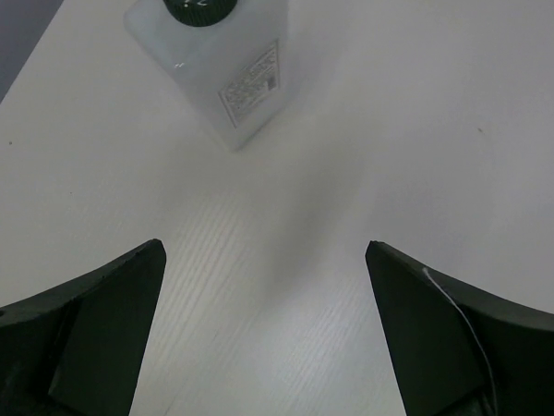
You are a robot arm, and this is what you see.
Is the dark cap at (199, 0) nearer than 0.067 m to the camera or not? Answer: no
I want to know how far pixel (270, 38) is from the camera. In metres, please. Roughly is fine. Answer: 0.19 m
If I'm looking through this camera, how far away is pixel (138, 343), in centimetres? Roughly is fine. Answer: 12 cm
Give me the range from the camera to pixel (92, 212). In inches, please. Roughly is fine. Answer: 13 in
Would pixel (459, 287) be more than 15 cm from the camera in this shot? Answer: no
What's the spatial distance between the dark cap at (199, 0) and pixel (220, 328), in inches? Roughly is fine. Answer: 10 in
